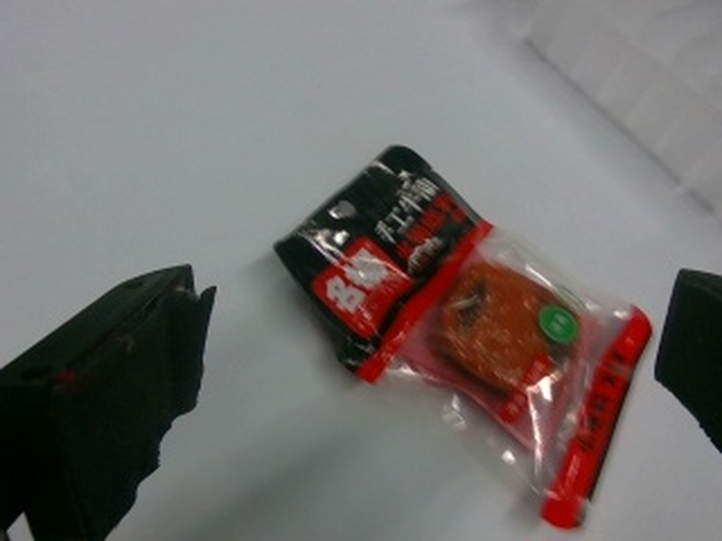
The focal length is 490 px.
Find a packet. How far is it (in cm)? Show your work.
Position in the image: (452, 309)
Edges: (321, 207), (612, 429)
Apparent size = √((612 − 321)² + (429 − 207)²) = 366 px
True size ≈ 15.1 cm
Distance from the camera = focal length × true size / apparent size = 490 × 15.1 / 366 = 20.2 cm
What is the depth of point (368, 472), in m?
0.186
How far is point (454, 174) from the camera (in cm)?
27.6
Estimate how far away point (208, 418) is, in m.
0.185
